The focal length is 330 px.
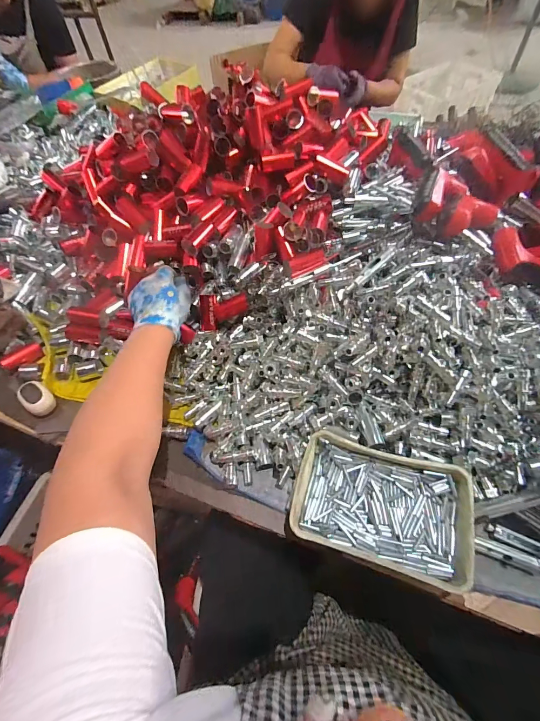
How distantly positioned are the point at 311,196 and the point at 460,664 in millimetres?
785

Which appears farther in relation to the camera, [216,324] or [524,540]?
[216,324]

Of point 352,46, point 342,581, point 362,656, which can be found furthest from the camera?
point 352,46

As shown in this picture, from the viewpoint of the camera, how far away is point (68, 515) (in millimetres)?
267

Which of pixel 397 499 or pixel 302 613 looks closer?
pixel 397 499

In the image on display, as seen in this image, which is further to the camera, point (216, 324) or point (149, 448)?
point (216, 324)

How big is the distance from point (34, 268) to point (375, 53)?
1.302 m

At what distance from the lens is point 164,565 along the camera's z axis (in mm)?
807

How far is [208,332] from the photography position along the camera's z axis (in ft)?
1.884

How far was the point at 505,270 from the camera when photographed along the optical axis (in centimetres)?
51.0

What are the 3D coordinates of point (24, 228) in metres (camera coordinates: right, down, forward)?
(-0.501, -0.268, 0.677)

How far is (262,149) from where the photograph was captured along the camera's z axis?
2.051 feet

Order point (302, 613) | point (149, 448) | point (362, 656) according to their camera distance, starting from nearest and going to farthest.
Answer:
point (149, 448) < point (362, 656) < point (302, 613)

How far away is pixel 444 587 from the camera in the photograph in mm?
359

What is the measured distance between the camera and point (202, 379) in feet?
1.766

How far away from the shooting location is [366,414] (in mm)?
466

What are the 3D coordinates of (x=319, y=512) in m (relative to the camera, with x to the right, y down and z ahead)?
(0.063, 0.194, 0.424)

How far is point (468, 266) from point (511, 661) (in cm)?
55.2

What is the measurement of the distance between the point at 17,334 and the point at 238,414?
451mm

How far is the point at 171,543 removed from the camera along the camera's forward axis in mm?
828

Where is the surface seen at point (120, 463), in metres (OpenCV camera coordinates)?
(-0.142, 0.098, 0.316)

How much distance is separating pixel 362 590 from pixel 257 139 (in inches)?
37.36

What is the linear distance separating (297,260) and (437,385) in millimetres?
283
